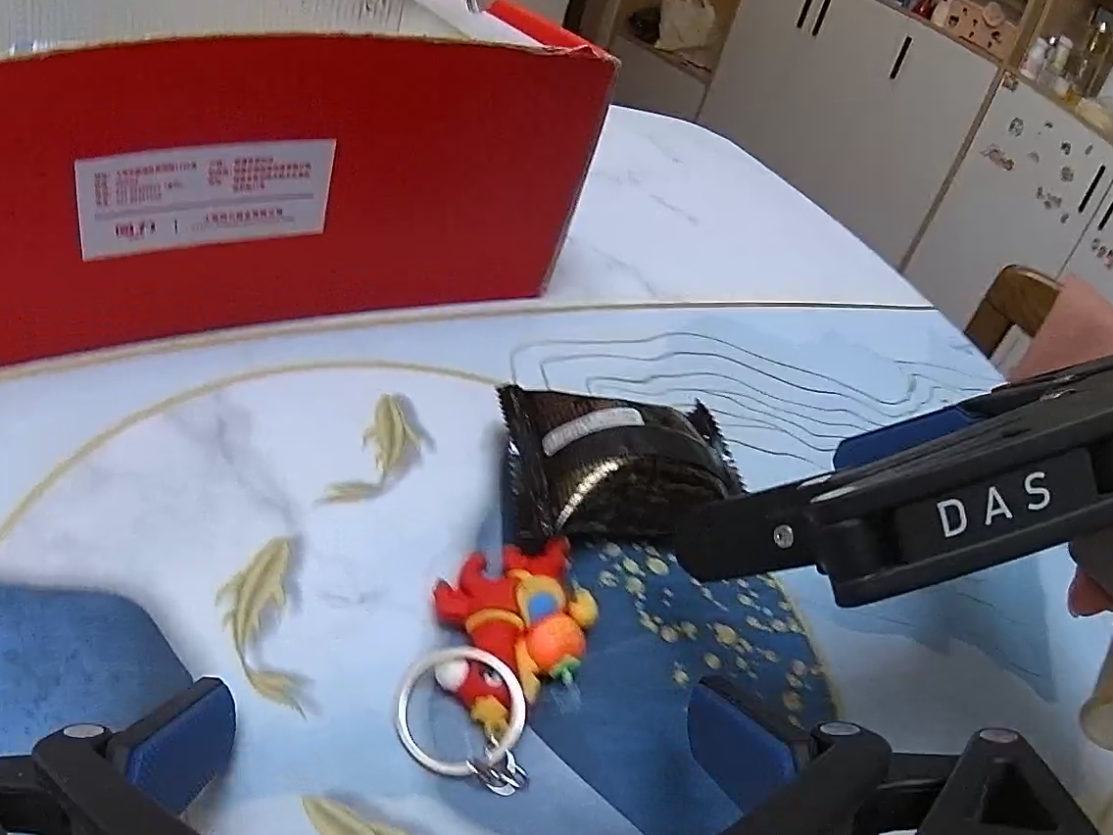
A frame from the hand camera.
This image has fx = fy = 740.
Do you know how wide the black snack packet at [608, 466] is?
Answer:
4.2 cm
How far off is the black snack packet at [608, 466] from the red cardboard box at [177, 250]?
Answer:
14.8 cm
